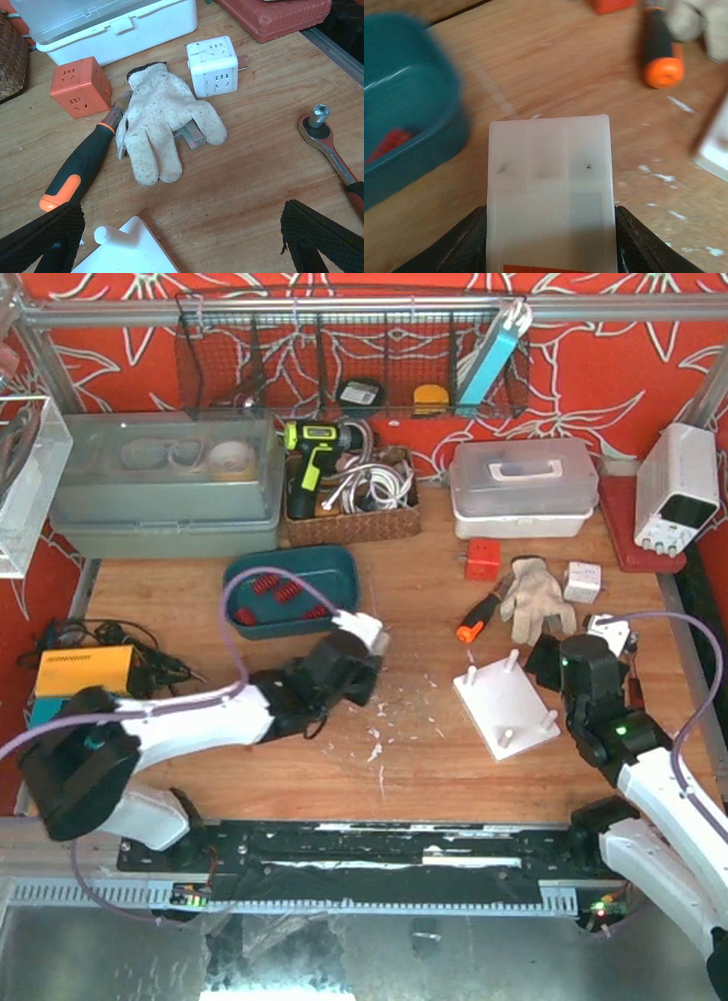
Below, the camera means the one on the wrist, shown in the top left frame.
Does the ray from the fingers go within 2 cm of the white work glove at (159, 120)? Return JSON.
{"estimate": false}
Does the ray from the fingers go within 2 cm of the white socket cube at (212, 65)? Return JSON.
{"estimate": false}
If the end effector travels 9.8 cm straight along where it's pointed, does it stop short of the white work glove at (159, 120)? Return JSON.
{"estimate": true}
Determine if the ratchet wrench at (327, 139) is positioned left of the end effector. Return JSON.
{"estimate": false}
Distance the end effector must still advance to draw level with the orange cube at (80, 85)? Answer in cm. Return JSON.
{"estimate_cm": 21.0}
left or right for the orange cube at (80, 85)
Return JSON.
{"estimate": "left"}
